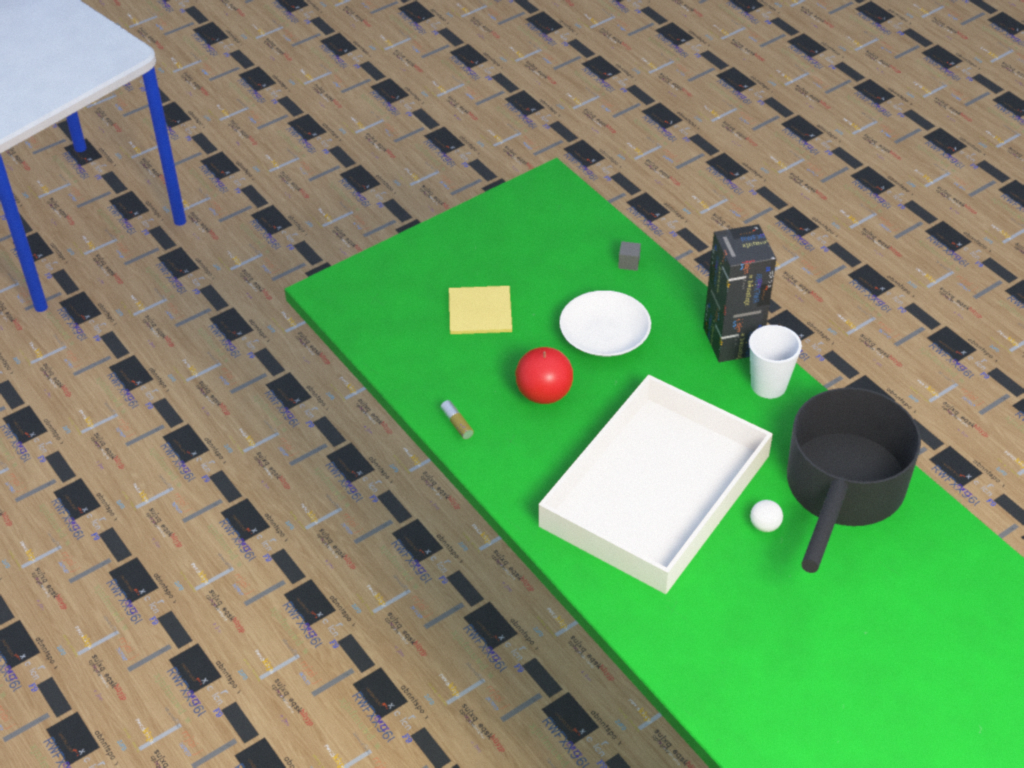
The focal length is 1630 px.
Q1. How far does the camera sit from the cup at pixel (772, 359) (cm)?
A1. 237

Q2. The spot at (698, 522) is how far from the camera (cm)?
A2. 220

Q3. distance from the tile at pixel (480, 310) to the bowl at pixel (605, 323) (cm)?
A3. 19

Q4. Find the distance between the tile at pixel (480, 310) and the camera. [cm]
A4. 248

